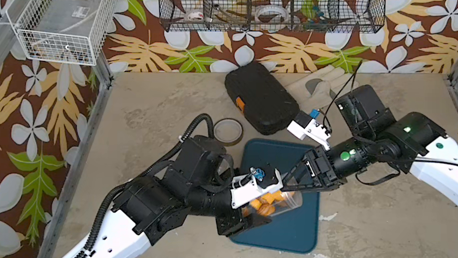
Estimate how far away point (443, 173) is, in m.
0.49
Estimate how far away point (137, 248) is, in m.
0.47
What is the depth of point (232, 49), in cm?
119.8
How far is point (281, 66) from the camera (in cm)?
125.4
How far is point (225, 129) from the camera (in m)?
1.10
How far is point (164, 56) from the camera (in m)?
1.22
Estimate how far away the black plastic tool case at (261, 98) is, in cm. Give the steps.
Edge pixels: (240, 115), (282, 81)
Physical size ~ 17.4 cm
Apparent size = sqrt((282 - 240)**2 + (115 - 81)**2) = 54 px
Focal length ~ 370 px
Distance from the camera = focal length * physical size / apparent size = 370 * 17.4 / 54 = 119.2 cm
